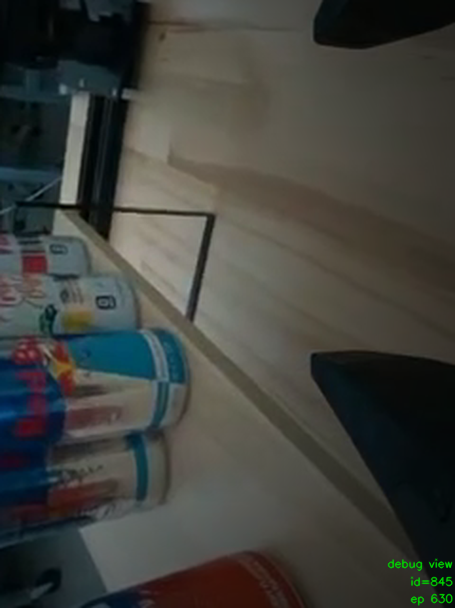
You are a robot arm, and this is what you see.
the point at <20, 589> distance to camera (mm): 3595
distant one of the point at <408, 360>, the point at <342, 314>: point at <342, 314>
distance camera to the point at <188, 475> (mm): 323
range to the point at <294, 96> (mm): 461
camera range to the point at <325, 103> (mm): 435
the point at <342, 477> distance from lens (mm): 238
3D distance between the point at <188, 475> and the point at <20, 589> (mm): 3767
